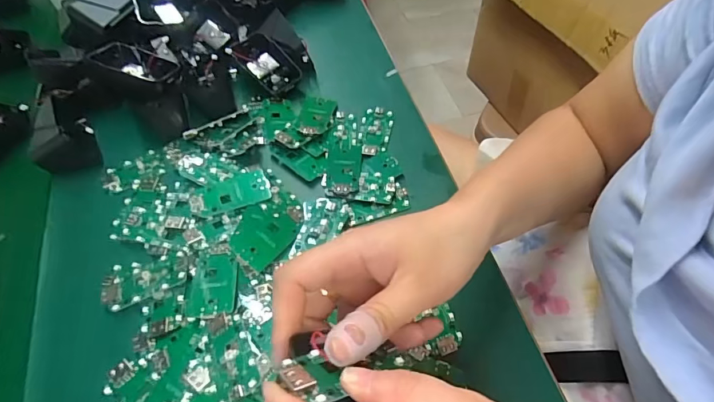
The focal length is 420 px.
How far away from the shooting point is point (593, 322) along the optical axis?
11.90 inches

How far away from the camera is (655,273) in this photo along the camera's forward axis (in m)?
0.184

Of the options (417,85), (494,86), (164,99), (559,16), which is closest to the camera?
(164,99)

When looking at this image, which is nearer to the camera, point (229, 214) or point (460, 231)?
point (460, 231)

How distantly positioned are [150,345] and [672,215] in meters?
0.339

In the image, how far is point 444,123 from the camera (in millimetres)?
1400

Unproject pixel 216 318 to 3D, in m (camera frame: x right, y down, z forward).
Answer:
(-0.095, 0.082, 0.301)

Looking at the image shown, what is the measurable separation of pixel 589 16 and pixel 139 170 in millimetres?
555

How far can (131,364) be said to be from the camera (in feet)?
1.022

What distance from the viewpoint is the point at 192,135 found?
0.419 metres

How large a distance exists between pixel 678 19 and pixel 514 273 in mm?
244

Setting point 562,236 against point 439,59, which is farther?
point 439,59

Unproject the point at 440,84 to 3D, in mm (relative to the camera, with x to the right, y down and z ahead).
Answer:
(335, -460, 1625)

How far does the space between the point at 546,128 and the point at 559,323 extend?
0.529ft

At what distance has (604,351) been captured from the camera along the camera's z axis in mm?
291

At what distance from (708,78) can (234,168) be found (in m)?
0.357

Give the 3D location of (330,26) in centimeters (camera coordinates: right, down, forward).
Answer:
(-2.9, -22.2, 54.4)

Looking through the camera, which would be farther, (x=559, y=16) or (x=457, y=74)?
(x=457, y=74)

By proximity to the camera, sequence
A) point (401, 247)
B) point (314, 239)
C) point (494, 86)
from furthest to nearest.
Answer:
point (494, 86)
point (314, 239)
point (401, 247)

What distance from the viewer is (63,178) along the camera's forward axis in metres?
0.417

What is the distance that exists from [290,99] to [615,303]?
353mm

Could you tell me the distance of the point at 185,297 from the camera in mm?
330

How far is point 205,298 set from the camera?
0.314 metres
